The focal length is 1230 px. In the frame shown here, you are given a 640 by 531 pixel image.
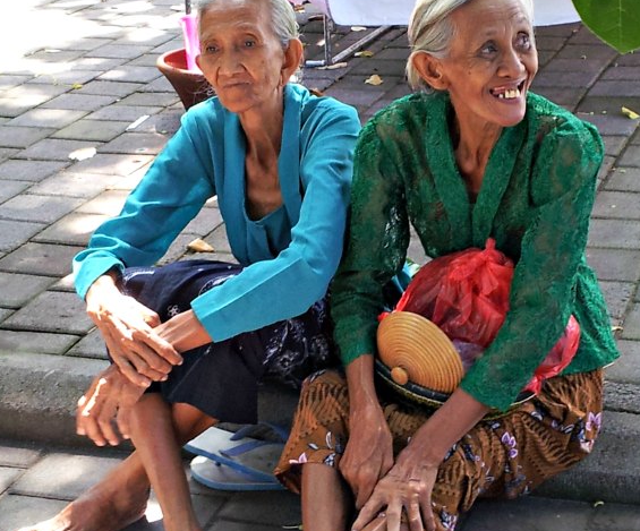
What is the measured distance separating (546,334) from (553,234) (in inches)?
8.1

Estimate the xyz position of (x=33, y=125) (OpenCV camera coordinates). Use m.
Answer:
(-1.31, -0.64, 5.65)

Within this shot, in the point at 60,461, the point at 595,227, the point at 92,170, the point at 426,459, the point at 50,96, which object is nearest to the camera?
the point at 426,459

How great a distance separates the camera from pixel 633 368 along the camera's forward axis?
3145mm

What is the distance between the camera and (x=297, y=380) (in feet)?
9.45

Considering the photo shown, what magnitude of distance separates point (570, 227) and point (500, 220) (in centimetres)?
19

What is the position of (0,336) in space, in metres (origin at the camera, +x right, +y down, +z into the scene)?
(-0.95, 0.21, 3.66)

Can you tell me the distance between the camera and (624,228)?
13.3 feet

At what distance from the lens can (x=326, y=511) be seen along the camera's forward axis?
2546 mm

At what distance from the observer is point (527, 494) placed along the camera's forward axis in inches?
113

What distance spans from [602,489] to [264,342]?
33.9 inches

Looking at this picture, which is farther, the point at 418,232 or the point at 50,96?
the point at 50,96

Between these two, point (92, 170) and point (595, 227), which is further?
point (92, 170)

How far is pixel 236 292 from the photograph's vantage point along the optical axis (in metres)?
2.64

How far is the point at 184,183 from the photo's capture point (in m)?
3.04

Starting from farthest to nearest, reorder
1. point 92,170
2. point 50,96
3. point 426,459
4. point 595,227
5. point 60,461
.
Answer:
point 50,96
point 92,170
point 595,227
point 60,461
point 426,459

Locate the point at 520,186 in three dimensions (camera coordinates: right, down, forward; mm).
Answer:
(428, -169, 2612)

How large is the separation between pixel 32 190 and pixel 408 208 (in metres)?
2.44

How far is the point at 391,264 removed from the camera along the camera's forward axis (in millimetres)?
2829

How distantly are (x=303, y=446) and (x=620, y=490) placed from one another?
776 mm

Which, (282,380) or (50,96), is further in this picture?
(50,96)

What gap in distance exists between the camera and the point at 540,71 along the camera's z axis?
229 inches

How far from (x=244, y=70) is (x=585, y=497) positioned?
4.18 ft
